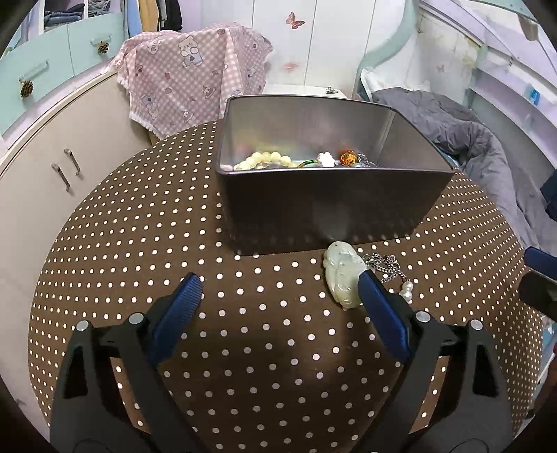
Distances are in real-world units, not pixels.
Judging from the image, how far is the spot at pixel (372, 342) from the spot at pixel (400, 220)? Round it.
3 inches.
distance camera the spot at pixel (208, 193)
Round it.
7 inches.
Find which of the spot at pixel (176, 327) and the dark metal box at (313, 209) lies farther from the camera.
The dark metal box at (313, 209).
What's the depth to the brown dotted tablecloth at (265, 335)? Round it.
4 inches.
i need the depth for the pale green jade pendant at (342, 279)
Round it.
5 inches.
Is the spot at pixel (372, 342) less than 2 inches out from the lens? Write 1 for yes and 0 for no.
0
